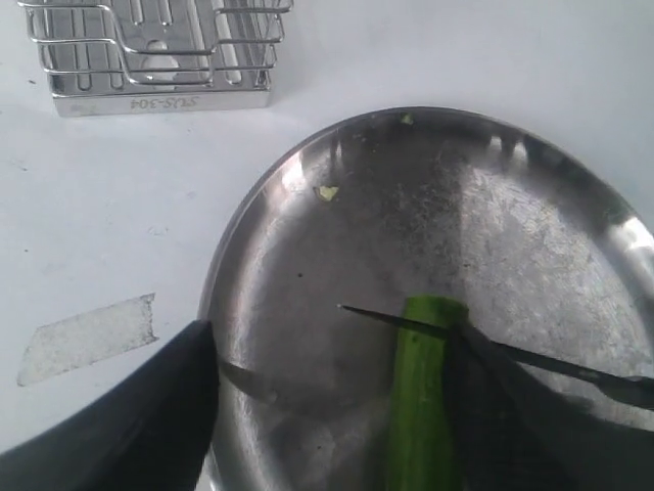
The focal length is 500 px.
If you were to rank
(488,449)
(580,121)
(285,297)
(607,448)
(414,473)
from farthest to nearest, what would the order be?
(580,121) → (285,297) → (414,473) → (488,449) → (607,448)

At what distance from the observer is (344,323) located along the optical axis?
0.23m

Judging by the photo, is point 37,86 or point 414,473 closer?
point 414,473

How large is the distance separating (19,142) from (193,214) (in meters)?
0.08

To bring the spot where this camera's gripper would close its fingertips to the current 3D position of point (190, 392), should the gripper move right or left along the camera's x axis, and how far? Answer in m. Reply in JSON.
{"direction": "left", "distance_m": 0.028}

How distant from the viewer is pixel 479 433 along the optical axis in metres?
0.10

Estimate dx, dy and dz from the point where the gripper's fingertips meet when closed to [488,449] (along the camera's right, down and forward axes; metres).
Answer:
(0.028, 0.009, -0.027)

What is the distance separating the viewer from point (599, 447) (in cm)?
6.9

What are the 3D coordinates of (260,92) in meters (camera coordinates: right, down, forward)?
(-0.034, -0.068, 0.262)

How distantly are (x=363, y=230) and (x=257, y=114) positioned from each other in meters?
0.08

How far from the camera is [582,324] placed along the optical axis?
0.862ft

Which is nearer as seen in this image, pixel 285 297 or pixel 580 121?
pixel 285 297

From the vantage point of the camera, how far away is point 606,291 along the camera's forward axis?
27.4 cm

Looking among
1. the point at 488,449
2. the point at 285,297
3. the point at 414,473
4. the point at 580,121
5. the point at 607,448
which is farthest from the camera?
the point at 580,121

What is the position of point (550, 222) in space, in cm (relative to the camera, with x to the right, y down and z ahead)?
(12.5, 0.0, 28.3)

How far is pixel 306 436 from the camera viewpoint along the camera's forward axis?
20.5cm

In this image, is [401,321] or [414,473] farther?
[401,321]

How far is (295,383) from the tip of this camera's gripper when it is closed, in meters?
0.10

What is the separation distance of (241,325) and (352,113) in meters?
0.14

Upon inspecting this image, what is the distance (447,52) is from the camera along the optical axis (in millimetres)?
327

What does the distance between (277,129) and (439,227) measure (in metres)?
0.10

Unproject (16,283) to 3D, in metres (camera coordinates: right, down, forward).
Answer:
(-0.123, 0.024, 0.202)

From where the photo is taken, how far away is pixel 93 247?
21.6cm

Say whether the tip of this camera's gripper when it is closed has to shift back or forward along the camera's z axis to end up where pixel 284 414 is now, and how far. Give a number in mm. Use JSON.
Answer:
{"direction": "forward", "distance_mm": 86}

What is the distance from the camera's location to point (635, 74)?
37.1 centimetres

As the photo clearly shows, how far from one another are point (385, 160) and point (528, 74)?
0.465ft

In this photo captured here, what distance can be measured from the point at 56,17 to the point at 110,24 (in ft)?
0.08
